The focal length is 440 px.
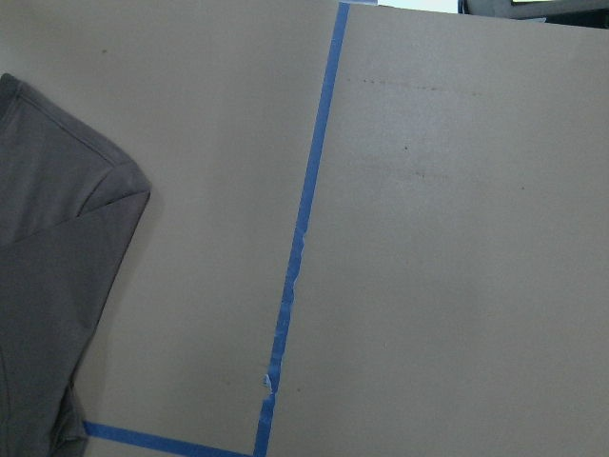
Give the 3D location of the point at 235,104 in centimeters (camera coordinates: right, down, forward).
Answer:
(-6.3, -11.1, 39.6)

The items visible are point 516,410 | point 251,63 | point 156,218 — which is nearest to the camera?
point 516,410

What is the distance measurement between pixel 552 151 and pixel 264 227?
250mm

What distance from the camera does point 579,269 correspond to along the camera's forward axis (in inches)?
13.63

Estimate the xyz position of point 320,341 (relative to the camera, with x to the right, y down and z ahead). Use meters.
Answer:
(0.011, 0.090, 0.346)

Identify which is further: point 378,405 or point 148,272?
point 148,272

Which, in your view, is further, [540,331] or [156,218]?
[156,218]

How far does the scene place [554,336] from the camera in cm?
33.6

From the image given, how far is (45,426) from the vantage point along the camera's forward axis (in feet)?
1.101

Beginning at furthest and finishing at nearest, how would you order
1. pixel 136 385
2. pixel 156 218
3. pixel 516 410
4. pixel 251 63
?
pixel 251 63 → pixel 156 218 → pixel 136 385 → pixel 516 410

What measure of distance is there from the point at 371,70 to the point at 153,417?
34.2cm

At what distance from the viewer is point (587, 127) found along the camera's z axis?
1.219 feet

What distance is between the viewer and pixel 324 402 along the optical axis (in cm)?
33.5

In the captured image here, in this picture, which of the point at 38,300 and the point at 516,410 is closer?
the point at 516,410

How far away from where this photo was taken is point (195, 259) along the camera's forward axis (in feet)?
1.203

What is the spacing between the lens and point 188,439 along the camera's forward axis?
13.20 inches

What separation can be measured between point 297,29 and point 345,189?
0.162 m

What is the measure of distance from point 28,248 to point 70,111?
130mm

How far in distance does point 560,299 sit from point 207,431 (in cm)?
29.1

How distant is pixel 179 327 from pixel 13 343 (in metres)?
0.139

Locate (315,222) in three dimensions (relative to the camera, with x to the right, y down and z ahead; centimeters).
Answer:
(0.8, -0.4, 36.7)

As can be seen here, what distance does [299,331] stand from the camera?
348mm

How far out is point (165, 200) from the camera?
0.380 metres
